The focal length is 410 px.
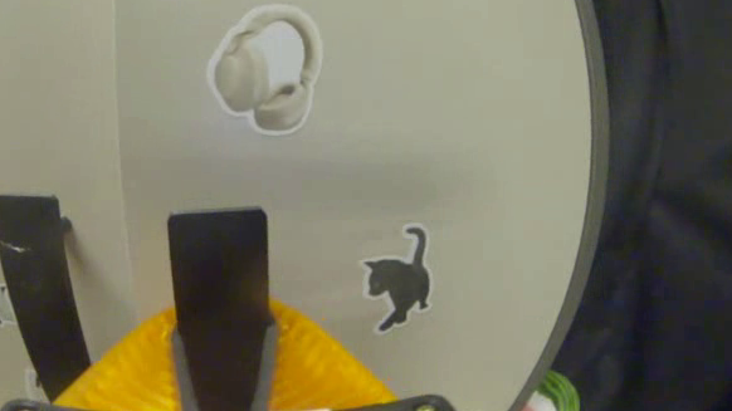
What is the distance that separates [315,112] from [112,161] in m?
0.089

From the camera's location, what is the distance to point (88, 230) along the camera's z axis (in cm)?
14.3

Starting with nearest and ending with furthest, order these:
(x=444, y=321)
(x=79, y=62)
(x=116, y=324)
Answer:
(x=79, y=62) < (x=116, y=324) < (x=444, y=321)

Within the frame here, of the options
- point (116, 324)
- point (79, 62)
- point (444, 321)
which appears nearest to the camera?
point (79, 62)

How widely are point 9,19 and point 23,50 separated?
21 mm

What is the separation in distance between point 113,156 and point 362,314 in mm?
141

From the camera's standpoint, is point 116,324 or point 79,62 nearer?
point 79,62

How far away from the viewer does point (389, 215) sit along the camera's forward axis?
18.3 cm

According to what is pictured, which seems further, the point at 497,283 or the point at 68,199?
the point at 497,283

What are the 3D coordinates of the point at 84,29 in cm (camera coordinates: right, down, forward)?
(-11.3, -8.2, 12.1)

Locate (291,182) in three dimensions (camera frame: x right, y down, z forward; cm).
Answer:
(-3.1, -1.1, 16.4)

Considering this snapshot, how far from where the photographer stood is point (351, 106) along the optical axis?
0.166 meters

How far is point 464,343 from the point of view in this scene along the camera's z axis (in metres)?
0.219

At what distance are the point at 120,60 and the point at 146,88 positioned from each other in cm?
1.8

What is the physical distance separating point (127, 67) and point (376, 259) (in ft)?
0.477

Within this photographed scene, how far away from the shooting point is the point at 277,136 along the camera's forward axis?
15.8cm

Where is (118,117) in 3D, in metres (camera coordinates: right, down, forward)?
(-0.098, -0.039, 0.136)

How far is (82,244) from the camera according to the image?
0.143 meters

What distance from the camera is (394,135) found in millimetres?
176

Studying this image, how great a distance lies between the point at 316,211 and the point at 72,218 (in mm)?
107

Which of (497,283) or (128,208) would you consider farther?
(497,283)

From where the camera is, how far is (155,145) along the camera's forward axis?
0.143 m

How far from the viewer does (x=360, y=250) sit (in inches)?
7.16
